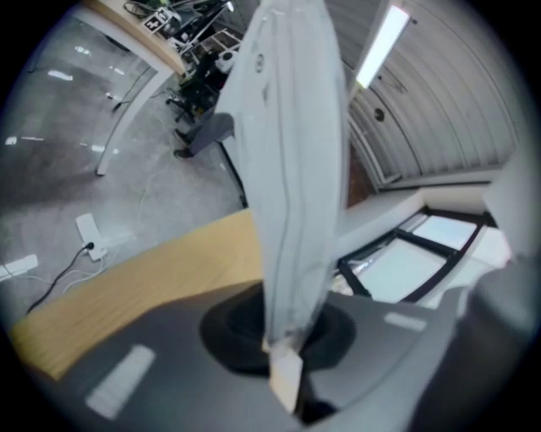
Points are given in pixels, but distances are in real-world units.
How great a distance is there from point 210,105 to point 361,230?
9.409ft

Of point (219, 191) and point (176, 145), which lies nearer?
point (176, 145)

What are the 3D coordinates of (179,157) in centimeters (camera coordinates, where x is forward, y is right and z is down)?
(119.0, -105.0, -67.3)

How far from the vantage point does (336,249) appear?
55.93 inches

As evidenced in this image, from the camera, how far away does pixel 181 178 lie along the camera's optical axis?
1.121 m

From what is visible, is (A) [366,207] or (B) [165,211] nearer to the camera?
(B) [165,211]

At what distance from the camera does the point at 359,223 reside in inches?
57.76

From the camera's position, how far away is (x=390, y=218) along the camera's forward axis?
4.164 ft

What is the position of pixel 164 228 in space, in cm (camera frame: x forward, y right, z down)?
(75.1, -76.7, 8.6)

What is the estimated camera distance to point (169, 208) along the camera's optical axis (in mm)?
860

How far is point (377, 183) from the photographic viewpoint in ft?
6.713

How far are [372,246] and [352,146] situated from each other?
2.141 m

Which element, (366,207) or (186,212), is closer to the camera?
(186,212)

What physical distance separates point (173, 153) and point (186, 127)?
839 mm

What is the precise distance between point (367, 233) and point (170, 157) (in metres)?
2.388

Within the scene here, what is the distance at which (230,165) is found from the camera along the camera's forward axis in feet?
8.747

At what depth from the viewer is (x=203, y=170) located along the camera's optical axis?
63.00 inches
